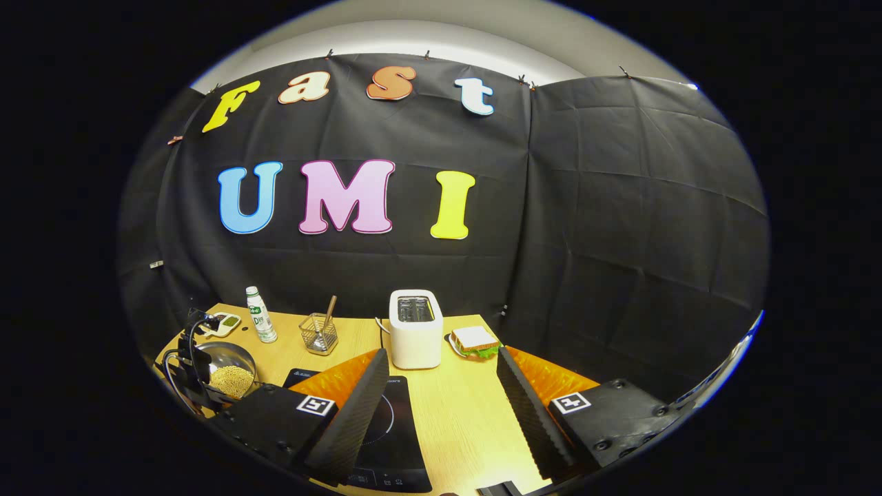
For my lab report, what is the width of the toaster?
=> 12.2 centimetres
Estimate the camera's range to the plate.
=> 58.6 centimetres
